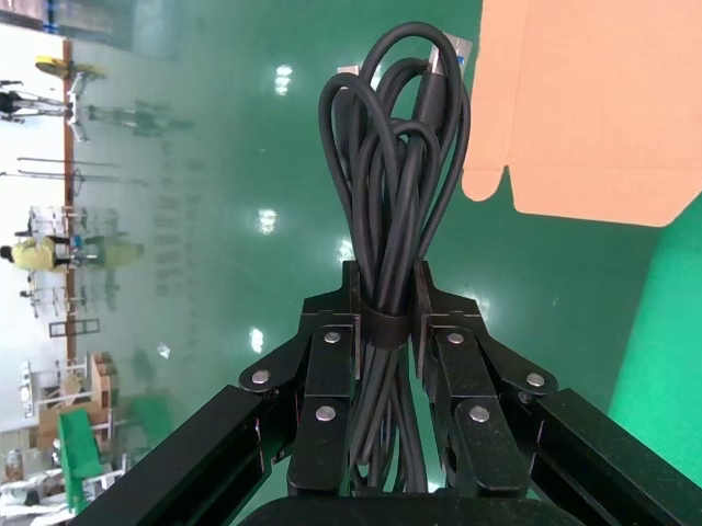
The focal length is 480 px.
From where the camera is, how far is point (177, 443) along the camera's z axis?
89mm

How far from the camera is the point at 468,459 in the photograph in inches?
3.27

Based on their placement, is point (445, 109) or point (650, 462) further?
point (445, 109)

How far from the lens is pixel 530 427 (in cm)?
10.3

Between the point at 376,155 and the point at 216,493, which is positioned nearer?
the point at 216,493

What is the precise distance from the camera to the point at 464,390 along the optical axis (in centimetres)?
10.0

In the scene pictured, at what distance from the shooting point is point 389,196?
145 millimetres

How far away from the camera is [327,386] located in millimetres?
102

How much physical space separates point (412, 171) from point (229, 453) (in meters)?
0.089

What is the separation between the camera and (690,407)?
1.169 ft

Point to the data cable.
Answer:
(394, 186)

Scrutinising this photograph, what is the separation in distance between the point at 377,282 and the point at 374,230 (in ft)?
0.054

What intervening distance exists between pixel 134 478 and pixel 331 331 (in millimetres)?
59

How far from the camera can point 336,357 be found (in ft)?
0.373

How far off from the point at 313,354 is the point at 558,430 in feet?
0.185

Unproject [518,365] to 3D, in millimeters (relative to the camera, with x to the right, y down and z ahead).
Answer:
(40, 25, 114)

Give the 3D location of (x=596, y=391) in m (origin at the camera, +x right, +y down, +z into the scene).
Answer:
(0.235, 0.124, 0.449)

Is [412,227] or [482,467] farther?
[412,227]
